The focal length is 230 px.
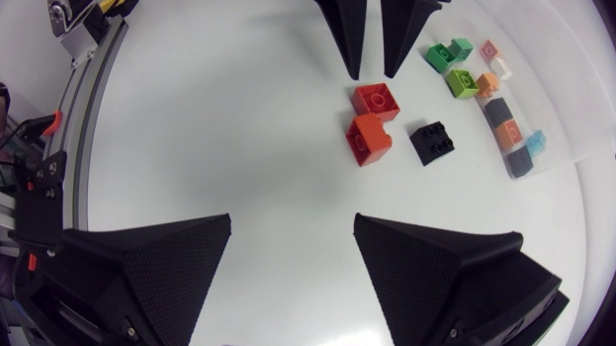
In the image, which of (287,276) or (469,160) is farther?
(469,160)

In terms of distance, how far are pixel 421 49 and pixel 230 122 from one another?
26.3cm

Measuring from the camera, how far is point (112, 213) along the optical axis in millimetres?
157

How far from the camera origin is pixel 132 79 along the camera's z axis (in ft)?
0.676

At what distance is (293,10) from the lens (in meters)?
0.252

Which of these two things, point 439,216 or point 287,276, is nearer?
point 287,276

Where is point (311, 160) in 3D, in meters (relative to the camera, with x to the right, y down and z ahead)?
(0.003, -0.010, 0.187)

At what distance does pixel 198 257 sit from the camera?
7.3cm

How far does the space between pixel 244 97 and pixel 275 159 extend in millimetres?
72

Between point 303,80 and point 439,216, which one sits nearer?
point 439,216

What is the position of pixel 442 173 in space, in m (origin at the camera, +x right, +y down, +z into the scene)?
(0.131, 0.002, 0.192)

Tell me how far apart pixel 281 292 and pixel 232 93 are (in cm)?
18.5

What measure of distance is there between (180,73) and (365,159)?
21.9 cm

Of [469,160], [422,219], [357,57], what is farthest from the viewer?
[469,160]

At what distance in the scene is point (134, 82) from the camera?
8.04 inches

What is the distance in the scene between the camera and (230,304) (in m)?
0.147

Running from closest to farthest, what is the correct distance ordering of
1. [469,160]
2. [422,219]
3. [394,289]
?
[394,289]
[422,219]
[469,160]

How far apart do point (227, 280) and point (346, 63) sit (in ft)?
0.628

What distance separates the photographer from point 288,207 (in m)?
0.174

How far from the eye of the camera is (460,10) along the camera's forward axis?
0.321 metres

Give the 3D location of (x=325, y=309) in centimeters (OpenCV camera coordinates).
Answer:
(1.5, 10.7, 15.2)

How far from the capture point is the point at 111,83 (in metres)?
0.204

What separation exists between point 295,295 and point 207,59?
0.837 ft
